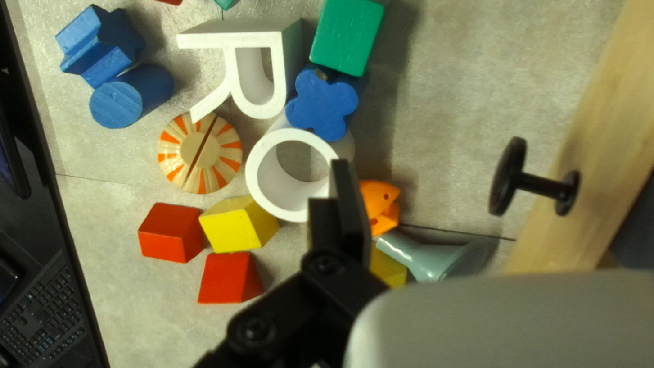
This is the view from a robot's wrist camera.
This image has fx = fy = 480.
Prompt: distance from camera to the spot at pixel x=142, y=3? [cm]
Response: 30.4 cm

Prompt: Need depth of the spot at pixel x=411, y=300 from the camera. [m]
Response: 0.081 m

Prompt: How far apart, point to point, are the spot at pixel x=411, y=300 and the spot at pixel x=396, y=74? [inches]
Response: 9.0 in

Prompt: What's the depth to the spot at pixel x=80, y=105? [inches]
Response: 14.0 in

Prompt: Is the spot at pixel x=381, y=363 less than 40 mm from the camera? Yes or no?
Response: No

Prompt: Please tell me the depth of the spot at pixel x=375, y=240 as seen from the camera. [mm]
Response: 341 mm

